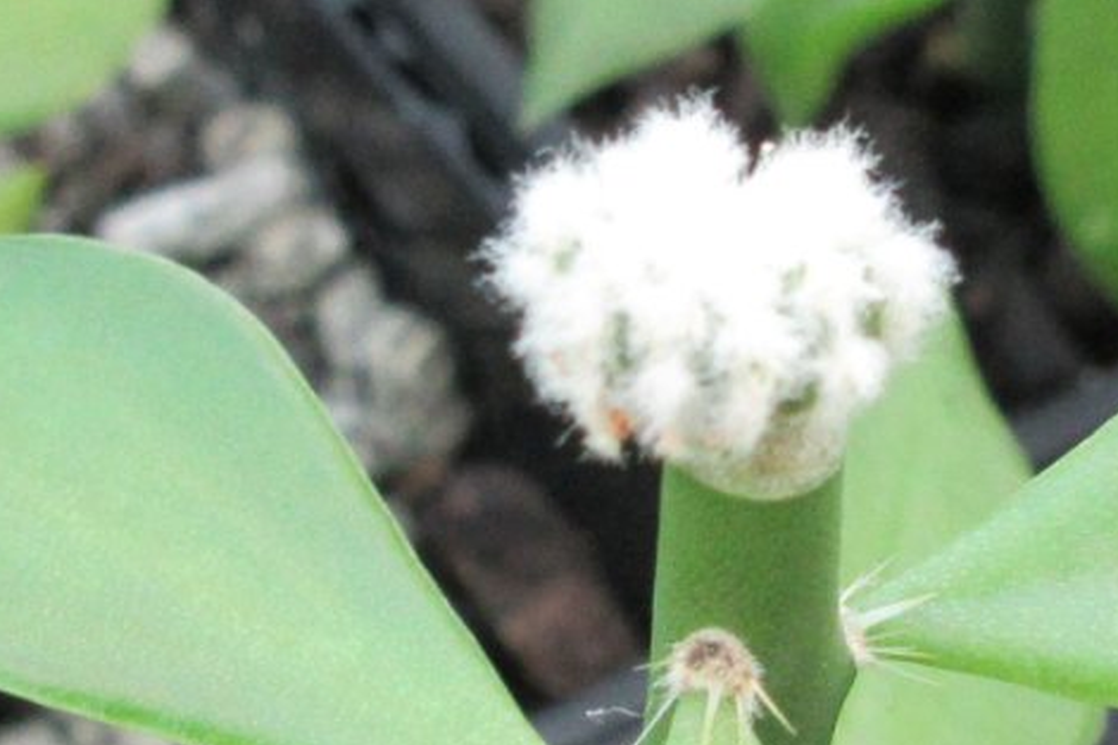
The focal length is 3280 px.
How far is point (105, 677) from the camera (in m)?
0.14
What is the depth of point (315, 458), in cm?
14.6
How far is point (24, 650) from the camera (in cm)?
13.8
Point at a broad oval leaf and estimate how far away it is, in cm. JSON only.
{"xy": [936, 724], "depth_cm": 18.3}
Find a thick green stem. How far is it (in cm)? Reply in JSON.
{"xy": [757, 608], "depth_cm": 13.6}
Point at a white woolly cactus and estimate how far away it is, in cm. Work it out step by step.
Pixel: (714, 293)
Endpoints: (486, 255), (924, 327)
Apparent size = √((924 - 486)² + (327 - 255)²) = 444 px
Physical size ≈ 1.7 cm
Distance from the camera = focal length × physical size / apparent size = 3280 × 1.7 / 444 = 12.6 cm
